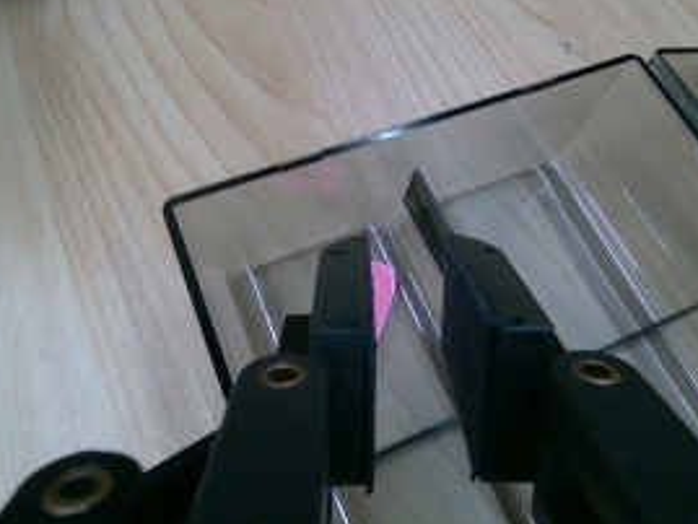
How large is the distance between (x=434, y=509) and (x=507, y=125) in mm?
97

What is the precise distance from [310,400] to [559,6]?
200 millimetres

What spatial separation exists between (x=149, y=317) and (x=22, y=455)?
0.142 ft

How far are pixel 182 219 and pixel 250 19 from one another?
109 mm

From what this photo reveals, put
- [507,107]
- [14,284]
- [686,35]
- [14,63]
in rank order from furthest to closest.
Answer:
1. [686,35]
2. [14,63]
3. [14,284]
4. [507,107]

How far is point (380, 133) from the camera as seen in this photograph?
0.12m

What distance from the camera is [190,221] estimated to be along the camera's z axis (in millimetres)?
121

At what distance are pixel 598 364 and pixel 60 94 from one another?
0.18m

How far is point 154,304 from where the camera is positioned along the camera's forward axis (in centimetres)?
15.5

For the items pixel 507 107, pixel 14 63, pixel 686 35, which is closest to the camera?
pixel 507 107

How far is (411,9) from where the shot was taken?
0.663 feet

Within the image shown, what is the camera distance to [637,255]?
16.9 cm

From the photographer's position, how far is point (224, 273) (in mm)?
157

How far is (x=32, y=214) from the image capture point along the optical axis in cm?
16.3

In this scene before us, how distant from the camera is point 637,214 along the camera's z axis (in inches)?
6.84

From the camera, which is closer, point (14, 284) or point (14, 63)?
point (14, 284)

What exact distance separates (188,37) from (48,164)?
6.3 centimetres

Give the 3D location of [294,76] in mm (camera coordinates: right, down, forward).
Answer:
(-18, -62, 187)

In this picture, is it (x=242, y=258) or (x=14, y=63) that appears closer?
(x=242, y=258)

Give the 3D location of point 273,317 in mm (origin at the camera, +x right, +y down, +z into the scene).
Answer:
(-20, 15, 155)

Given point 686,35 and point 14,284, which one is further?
point 686,35

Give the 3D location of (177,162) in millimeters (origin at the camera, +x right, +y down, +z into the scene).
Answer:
(-52, -31, 172)

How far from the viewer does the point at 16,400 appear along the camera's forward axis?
0.14 m
